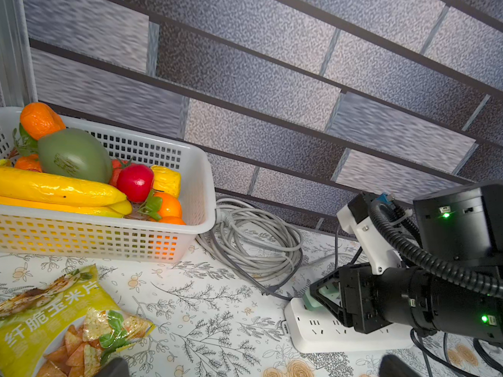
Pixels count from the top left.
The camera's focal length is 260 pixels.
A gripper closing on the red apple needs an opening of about 5 cm.
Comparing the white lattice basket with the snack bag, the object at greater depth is the white lattice basket.
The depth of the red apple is 42 cm.
